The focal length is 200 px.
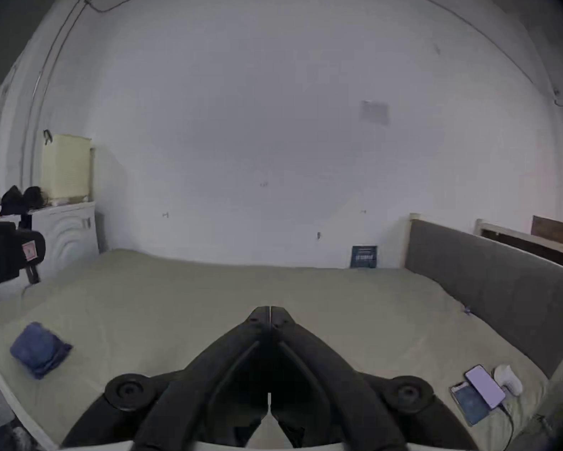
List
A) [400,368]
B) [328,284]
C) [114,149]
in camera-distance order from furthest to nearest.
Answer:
1. [114,149]
2. [328,284]
3. [400,368]

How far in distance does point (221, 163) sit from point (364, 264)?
109.0 centimetres

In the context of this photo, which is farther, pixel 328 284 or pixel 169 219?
pixel 169 219

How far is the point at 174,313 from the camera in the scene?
60.4 cm

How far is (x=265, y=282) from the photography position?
953mm

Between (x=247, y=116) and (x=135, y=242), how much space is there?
1.15 meters

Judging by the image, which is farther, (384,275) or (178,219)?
(178,219)

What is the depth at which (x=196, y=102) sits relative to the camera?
3.485ft

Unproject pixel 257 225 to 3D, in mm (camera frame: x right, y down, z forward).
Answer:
(-142, 2, 1190)

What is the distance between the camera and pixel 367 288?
0.89m

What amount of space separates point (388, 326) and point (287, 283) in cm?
50.2

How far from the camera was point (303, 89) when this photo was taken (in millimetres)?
1057

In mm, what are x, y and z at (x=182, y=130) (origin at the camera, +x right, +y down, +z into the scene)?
(-621, -601, 1092)

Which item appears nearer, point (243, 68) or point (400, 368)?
point (400, 368)

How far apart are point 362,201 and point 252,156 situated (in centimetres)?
70.8

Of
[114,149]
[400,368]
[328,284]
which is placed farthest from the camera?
[114,149]

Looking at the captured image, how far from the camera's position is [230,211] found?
117.6cm

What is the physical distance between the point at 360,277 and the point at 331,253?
0.828ft

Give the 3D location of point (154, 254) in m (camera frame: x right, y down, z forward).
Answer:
(-0.874, 0.203, 1.220)

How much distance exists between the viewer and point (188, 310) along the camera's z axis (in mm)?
642

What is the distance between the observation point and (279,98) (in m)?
1.07

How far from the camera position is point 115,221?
1.19m

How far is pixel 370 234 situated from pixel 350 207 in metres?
0.22
